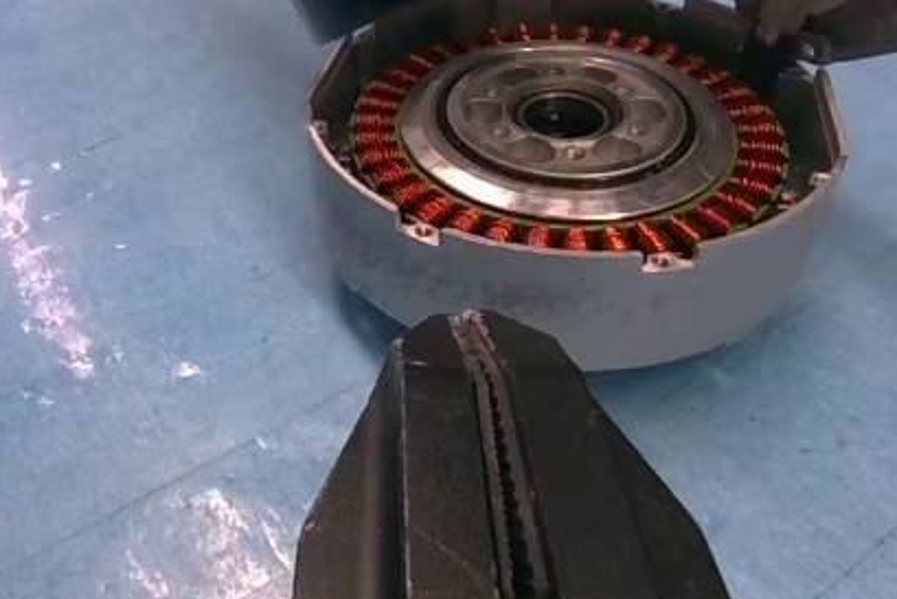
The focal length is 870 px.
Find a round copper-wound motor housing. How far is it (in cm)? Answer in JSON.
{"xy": [630, 284], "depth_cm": 12.8}
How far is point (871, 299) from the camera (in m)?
0.163
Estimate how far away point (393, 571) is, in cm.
6.3
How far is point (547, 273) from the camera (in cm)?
13.0
